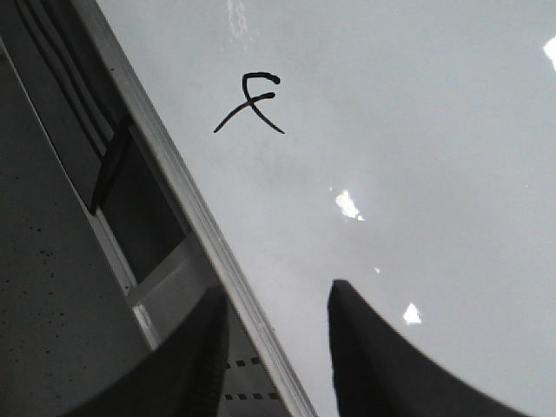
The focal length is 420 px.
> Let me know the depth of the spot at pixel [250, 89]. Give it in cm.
approx. 33 centimetres
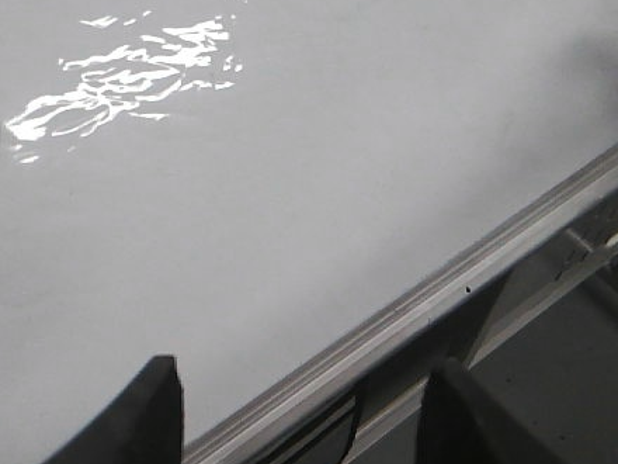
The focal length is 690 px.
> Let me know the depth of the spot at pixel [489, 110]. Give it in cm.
approx. 29 centimetres
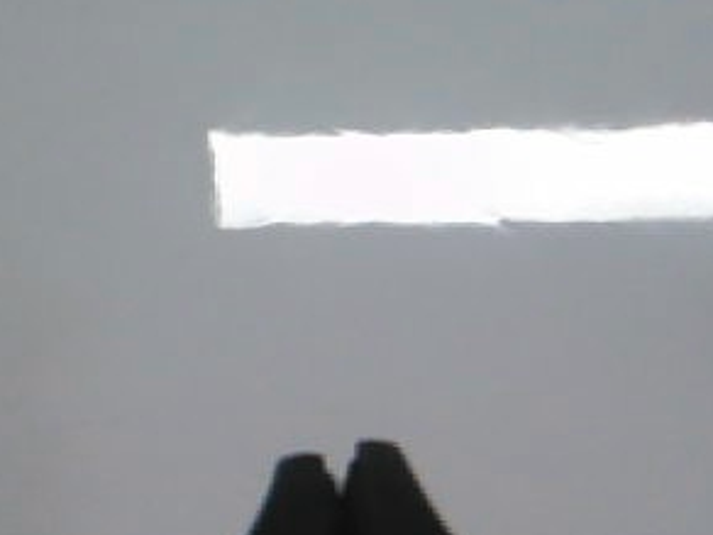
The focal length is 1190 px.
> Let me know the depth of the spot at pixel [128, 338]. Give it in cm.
approx. 30 centimetres
